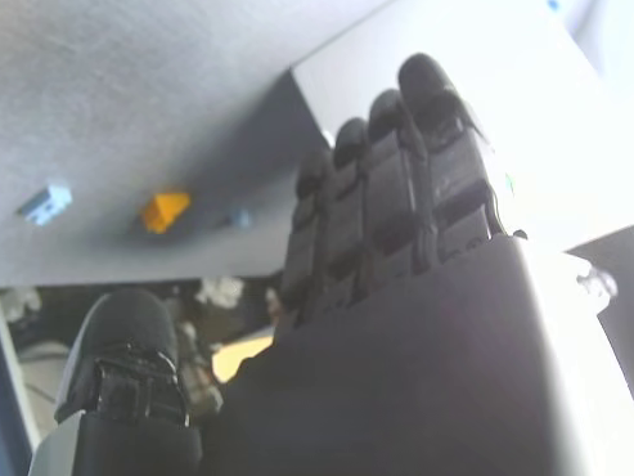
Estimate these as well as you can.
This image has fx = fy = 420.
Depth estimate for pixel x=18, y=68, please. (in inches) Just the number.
7.4
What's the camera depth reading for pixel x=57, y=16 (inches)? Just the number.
6.8
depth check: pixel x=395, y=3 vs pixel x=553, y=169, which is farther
pixel x=395, y=3
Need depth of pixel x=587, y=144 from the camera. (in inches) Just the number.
8.4
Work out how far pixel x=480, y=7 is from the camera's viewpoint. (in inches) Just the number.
9.3
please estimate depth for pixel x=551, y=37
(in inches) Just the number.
8.8
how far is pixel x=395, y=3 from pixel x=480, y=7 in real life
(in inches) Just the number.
1.9
